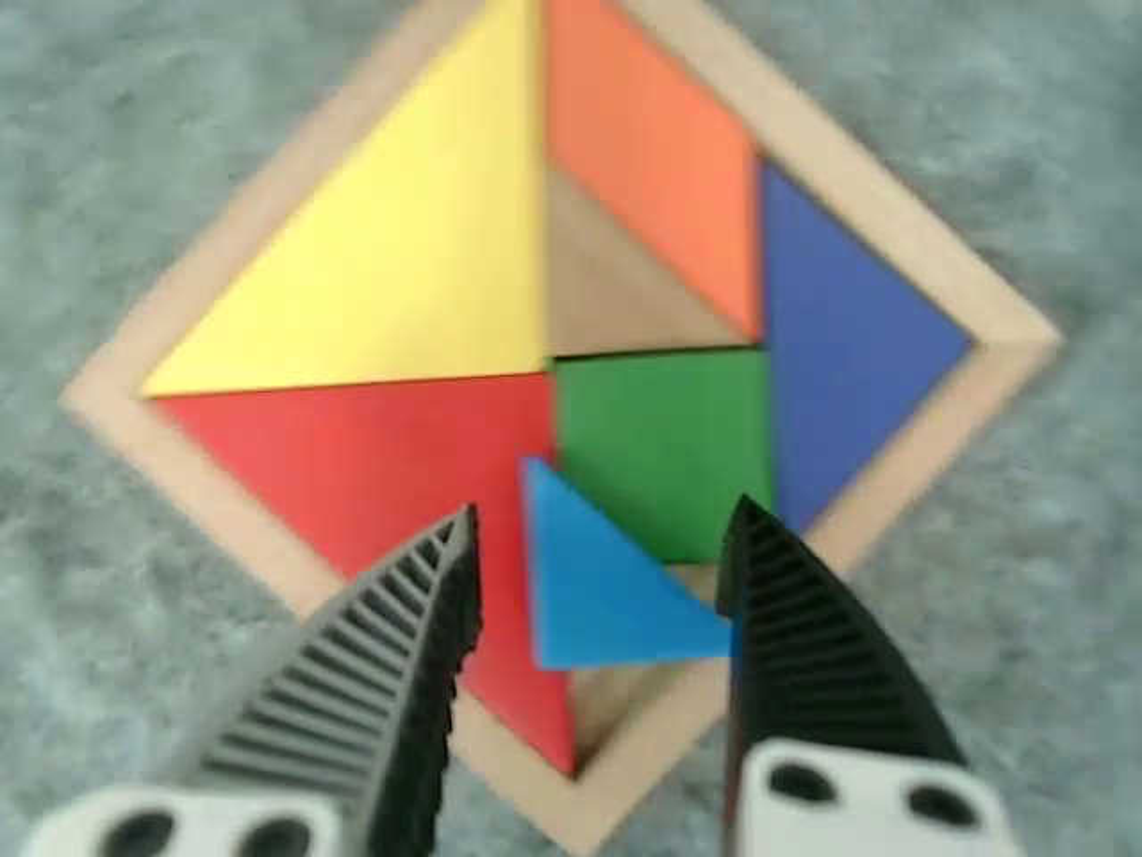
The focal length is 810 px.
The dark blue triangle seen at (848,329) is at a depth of 13.0 centimetres.
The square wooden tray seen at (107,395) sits 13.2 centimetres from the camera.
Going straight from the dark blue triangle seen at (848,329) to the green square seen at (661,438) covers 3.5 centimetres.
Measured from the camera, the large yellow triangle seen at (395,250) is 13.0 centimetres away.
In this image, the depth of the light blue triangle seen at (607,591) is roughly 12.9 centimetres.
